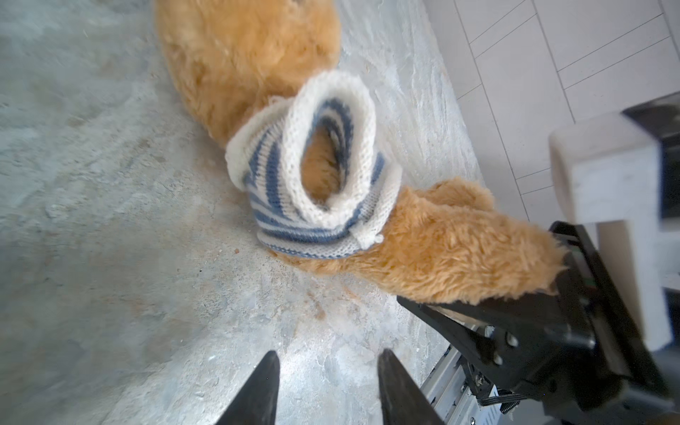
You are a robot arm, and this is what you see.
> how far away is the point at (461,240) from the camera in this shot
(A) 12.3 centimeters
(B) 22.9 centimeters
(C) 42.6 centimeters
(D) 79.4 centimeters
(A) 12.3 centimeters
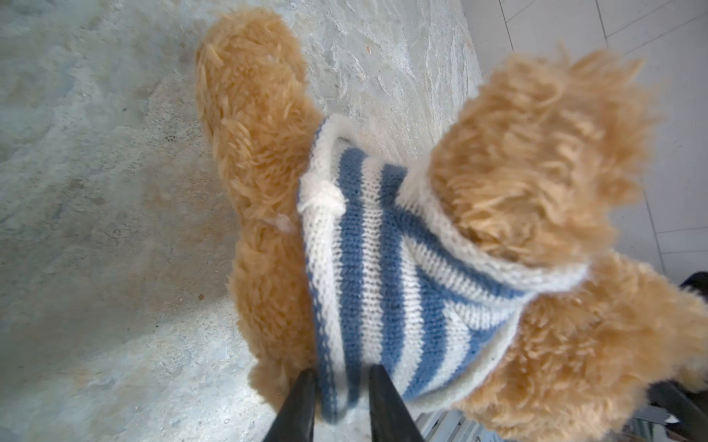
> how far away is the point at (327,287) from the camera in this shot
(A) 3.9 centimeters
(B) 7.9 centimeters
(B) 7.9 centimeters
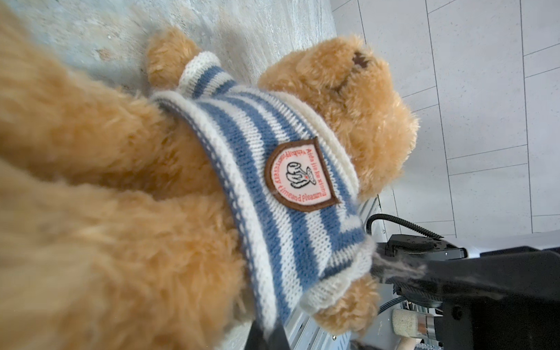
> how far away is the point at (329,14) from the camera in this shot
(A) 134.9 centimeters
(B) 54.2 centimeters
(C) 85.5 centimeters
(B) 54.2 centimeters
